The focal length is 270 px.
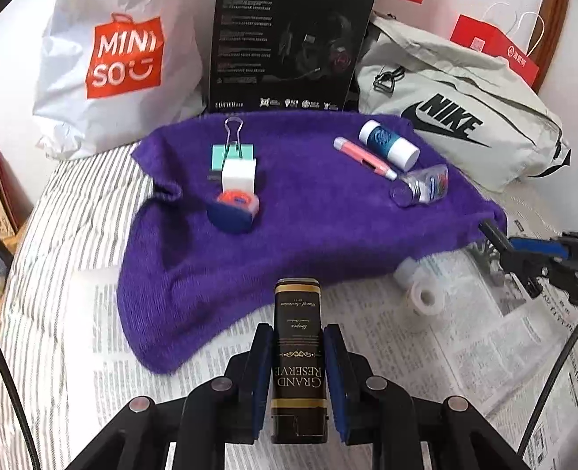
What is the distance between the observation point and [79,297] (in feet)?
0.513

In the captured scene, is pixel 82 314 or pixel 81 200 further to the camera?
pixel 81 200

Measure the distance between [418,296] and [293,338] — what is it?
10.2 centimetres

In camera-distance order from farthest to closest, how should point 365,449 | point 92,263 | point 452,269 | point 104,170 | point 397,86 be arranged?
point 397,86 → point 104,170 → point 452,269 → point 92,263 → point 365,449

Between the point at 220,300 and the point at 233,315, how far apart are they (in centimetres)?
2.1

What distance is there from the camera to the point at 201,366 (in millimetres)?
145

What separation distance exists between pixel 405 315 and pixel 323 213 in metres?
0.112

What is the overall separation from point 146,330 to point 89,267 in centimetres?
10.2

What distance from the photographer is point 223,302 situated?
15.1 centimetres

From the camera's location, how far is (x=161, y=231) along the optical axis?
0.164 m

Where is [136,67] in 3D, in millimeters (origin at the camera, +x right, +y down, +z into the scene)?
(-155, -175, 206)

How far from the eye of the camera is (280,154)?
0.293 m

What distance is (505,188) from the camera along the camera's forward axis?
1.137 ft

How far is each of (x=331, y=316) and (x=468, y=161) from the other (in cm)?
34.3

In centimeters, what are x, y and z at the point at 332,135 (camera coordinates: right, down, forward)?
(5.5, -13.0, 33.1)

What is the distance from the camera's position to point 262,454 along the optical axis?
0.113 meters

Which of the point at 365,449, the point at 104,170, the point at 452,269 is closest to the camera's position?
the point at 365,449

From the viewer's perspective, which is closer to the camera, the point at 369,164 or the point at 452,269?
the point at 452,269

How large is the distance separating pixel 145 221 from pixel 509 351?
0.315 meters

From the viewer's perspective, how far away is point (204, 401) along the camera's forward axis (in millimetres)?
62

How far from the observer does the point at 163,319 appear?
129mm

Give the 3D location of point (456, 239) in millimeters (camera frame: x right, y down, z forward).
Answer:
(160, 1, 226)

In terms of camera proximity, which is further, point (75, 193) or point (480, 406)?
point (75, 193)
